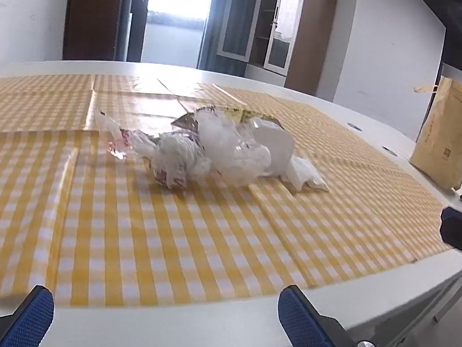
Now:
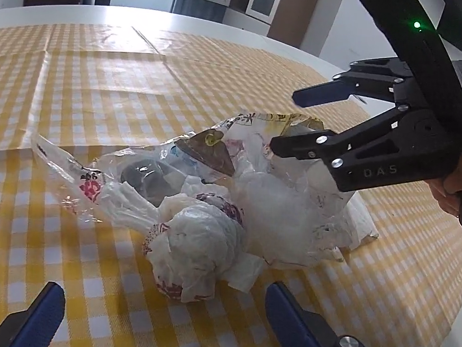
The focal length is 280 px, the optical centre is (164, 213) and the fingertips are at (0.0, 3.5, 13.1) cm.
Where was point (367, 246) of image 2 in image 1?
[316, 193]
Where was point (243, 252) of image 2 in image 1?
[199, 157]
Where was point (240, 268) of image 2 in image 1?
[198, 165]
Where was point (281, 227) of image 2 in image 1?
[217, 145]
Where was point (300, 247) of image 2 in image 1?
[230, 155]
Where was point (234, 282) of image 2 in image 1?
[194, 172]
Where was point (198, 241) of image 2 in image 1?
[172, 146]
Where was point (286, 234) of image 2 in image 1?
[221, 148]
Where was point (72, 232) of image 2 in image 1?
[112, 162]
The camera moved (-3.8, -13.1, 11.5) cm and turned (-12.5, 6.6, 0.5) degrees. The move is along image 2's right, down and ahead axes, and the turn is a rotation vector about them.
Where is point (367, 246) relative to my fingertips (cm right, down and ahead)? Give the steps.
Same point in image 1: (316, 193)
Lens distortion: too large to triangulate
Depth by eye ≈ 21.7 cm
Right of the camera ≈ 19.6 cm
Down from the camera ≈ 3.2 cm
From the fingertips = (right, down, depth) - fingertips = (19.6, 3.2, 21.7) - (0.0, 3.5, 13.1) = (19.6, -0.3, 8.6) cm
Between the fingers? no
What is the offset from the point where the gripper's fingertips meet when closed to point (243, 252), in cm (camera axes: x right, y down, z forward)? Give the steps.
Same point in image 1: (199, 157)
Lens distortion: small
With the camera's turn undone = (199, 157) rotated by (12.5, -6.6, -0.5) degrees = (167, 90)
Disparity in y = 90 - 252 = -162 px
Pixels from centre = 90 - 213 = -123 px
Depth = (focal length × move down - pixels from centre × move ahead) / disparity = (280 × (-13.1) - (-123) × 11.5) / (-162) = (-3668 - (-1414.5)) / (-162) = -2253.5 / (-162) = 13.9 cm
Right of the camera ≈ 4.1 cm
Down from the camera ≈ 2.0 cm
From the fingertips = (right, down, depth) - fingertips = (4.1, 2.0, 13.9) - (0.0, 3.5, 13.1) = (4.1, -1.5, 0.8) cm
Between the fingers? maybe
